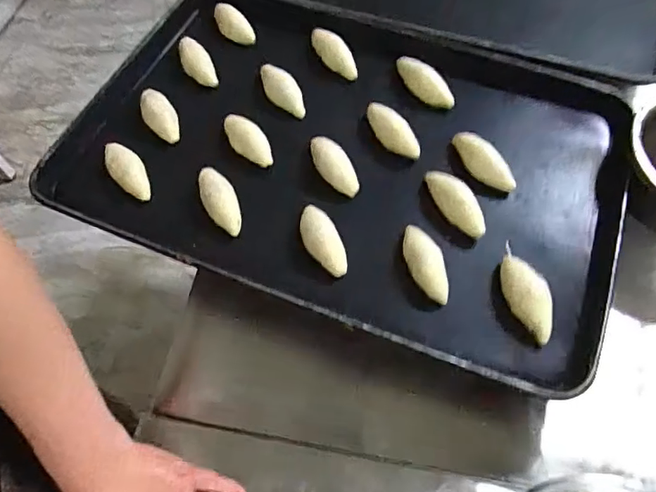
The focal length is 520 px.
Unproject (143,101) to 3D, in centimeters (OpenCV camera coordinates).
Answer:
(-21.6, -17.0, 60.2)

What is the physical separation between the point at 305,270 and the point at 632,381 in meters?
0.340

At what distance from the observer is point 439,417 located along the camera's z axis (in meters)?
0.511

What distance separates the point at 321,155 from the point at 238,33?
0.235 metres

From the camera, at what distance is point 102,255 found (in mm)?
1516

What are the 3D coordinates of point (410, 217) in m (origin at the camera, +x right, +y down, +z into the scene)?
(0.090, -0.031, 0.562)

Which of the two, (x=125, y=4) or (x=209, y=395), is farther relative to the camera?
(x=125, y=4)

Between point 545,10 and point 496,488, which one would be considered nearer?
point 496,488

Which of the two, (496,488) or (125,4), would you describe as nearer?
(496,488)

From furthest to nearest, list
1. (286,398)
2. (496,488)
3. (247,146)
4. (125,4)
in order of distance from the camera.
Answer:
1. (125,4)
2. (247,146)
3. (286,398)
4. (496,488)

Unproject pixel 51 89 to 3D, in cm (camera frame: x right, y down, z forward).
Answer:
(-100.1, -56.8, 185.5)

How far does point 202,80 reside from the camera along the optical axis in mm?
640

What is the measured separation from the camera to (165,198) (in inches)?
24.23

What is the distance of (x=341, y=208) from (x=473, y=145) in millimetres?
171

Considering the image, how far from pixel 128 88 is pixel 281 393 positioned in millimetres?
472

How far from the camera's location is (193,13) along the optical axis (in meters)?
0.694

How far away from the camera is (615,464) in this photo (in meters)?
0.485

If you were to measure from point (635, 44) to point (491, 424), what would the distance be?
105.6cm

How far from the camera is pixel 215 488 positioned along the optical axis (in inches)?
17.28

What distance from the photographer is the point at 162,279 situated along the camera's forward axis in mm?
1487

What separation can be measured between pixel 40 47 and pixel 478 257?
2.028 m

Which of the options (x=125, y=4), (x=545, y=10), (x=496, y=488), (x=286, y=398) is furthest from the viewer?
(x=125, y=4)

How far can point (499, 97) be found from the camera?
67.4cm
